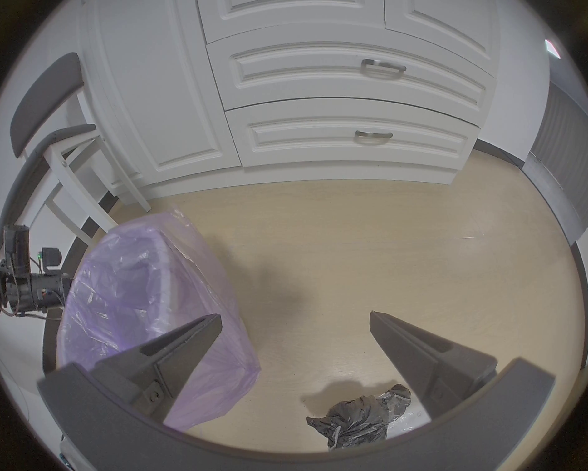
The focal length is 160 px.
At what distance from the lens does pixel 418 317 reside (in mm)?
260

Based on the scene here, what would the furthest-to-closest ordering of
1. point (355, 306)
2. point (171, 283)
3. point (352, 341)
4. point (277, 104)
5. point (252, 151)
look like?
1. point (252, 151)
2. point (277, 104)
3. point (355, 306)
4. point (352, 341)
5. point (171, 283)

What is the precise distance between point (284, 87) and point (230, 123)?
17.3 cm

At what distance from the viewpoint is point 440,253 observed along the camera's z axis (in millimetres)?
333

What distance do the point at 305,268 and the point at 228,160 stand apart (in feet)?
1.34

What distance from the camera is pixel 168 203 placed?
1.875 feet

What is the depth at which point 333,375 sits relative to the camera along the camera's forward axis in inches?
8.85

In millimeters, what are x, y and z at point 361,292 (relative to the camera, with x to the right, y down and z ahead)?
(139, 117, 309)

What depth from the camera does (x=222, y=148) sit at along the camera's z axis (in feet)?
1.43

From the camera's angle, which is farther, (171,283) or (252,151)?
(252,151)

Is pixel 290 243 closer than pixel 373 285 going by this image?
No

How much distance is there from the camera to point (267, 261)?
1.234ft

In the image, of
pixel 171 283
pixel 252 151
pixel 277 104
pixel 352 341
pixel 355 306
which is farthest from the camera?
pixel 252 151

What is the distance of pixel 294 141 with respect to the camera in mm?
421

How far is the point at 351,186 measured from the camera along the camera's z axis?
1.663 ft

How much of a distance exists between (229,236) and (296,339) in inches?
12.17

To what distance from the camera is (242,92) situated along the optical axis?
0.31 metres

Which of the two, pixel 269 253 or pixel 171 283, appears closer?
pixel 171 283

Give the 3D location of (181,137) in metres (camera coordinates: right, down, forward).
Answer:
(-0.347, -0.304, 0.389)

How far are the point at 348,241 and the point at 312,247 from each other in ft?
0.29

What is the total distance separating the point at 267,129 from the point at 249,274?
15.03 inches

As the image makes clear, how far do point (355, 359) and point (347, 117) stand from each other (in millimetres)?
540

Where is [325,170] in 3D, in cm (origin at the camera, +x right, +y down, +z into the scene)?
(10.3, -21.1, 50.5)
